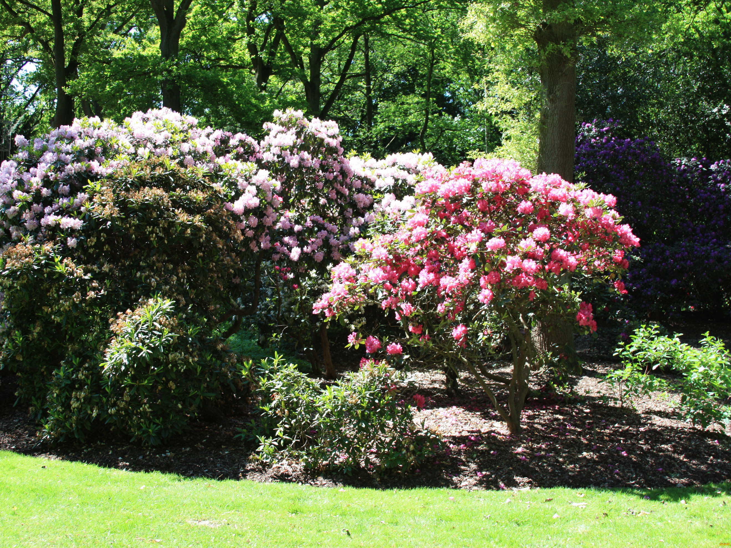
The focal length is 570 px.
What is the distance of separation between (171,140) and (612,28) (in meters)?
5.76

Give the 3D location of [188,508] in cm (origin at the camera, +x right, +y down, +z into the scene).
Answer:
(-114, 151, 365)

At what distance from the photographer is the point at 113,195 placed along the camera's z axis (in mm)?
5368

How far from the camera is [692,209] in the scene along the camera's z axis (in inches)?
473

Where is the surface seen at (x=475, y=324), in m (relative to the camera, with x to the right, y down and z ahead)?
(1.05, 0.49, 5.50)

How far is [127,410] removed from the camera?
483 cm

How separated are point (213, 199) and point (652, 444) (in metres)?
4.75

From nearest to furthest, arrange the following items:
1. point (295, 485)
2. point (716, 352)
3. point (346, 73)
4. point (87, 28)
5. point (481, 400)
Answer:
point (295, 485)
point (716, 352)
point (481, 400)
point (87, 28)
point (346, 73)

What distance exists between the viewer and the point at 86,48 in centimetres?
1656

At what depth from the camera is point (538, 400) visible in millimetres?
6893

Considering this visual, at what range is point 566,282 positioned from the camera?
5.43 metres

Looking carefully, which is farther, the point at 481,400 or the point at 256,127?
the point at 256,127

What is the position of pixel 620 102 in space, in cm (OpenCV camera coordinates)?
(577, -389, 1311)

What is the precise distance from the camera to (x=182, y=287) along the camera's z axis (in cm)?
541

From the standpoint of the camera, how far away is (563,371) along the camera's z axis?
6018 millimetres

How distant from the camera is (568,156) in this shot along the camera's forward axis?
26.2 ft

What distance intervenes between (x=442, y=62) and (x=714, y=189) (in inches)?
465

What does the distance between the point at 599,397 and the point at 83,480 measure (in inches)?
216

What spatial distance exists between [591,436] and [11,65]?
98.8ft

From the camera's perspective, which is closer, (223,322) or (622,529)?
(622,529)

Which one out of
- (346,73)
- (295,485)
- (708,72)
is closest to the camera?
(295,485)

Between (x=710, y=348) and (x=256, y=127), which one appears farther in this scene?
(x=256, y=127)

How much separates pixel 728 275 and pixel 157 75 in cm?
1309
